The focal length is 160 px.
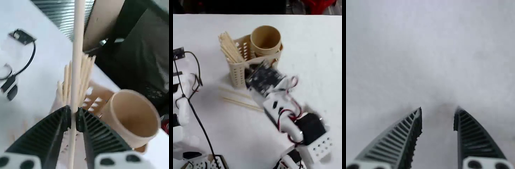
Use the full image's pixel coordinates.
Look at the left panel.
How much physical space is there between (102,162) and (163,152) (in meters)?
0.44

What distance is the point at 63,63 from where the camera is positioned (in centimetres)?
50.4

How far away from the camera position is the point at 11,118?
0.34 m

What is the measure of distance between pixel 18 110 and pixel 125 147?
0.31 meters

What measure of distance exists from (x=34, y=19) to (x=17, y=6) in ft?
0.29

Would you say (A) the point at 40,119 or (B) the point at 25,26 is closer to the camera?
(A) the point at 40,119

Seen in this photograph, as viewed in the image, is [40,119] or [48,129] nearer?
[48,129]

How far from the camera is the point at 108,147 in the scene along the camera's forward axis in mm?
89

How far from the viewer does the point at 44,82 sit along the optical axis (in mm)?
429

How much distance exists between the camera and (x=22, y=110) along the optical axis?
356 millimetres

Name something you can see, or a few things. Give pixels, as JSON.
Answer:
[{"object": "basket", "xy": [93, 102]}, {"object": "paper cup", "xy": [133, 118]}, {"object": "single wooden chopstick", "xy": [78, 53]}]

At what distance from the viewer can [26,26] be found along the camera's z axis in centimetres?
54.5

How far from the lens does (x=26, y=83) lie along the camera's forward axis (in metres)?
0.40

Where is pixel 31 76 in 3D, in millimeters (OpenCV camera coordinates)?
(-143, -21, 423)

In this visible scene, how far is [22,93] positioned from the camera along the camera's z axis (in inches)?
15.00

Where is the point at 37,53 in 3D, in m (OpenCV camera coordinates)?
(-0.145, -0.098, 0.487)

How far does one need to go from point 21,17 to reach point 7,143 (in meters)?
0.45

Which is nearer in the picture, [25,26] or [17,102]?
[17,102]
